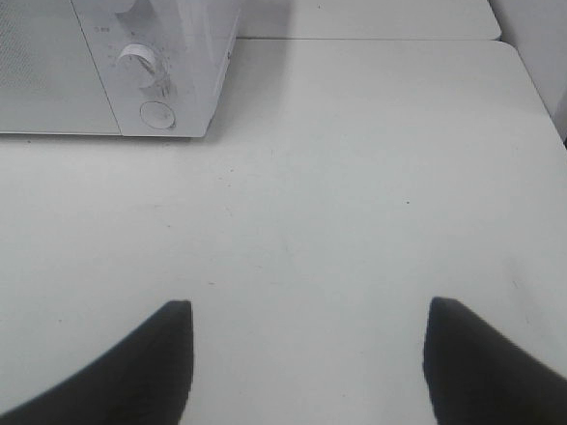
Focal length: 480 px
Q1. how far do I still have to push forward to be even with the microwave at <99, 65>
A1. 39.3 centimeters

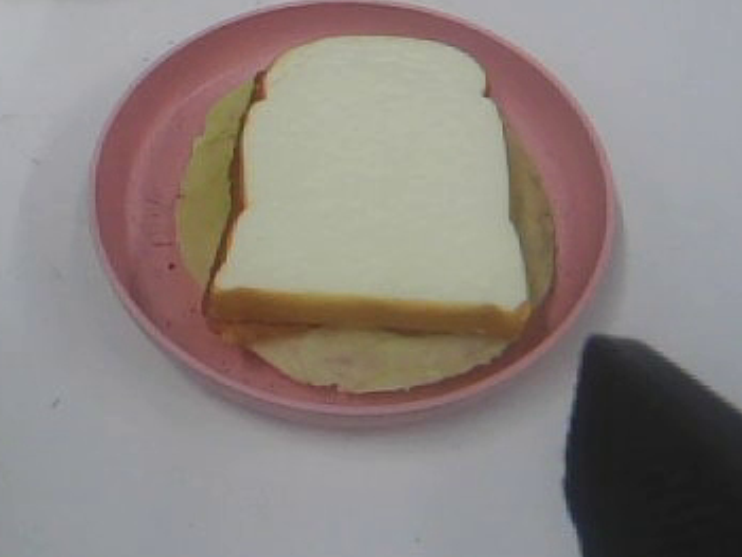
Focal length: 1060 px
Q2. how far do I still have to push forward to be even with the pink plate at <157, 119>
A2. 34.1 centimeters

